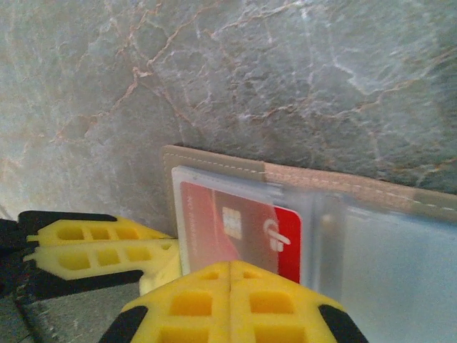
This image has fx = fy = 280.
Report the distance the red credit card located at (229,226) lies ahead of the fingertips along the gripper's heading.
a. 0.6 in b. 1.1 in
a. 0.6 in
